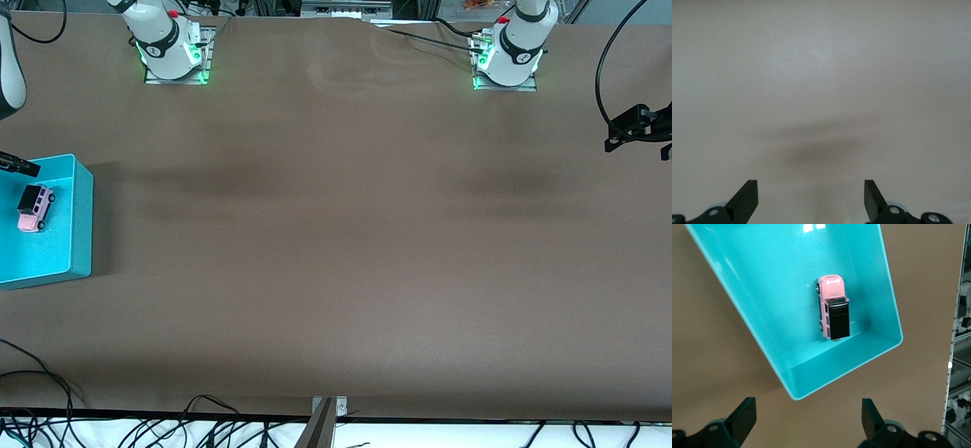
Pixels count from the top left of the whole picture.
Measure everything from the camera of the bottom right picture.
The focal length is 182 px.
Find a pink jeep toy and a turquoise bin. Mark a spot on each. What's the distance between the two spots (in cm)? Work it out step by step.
Pink jeep toy: pixel (832, 307), depth ≈ 34.0 cm
Turquoise bin: pixel (883, 294), depth ≈ 33.3 cm
Difference in the image plane ≈ 9.8 cm
Depth difference = 34.0 - 33.3 = 0.7 cm
Distance = sqrt(difference in the image plane^2 + depth difference^2) = sqrt(9.8^2 + 0.7^2) = 9.8 cm
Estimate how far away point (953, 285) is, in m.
0.489
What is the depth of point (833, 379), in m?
0.326
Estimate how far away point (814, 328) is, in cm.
39.6
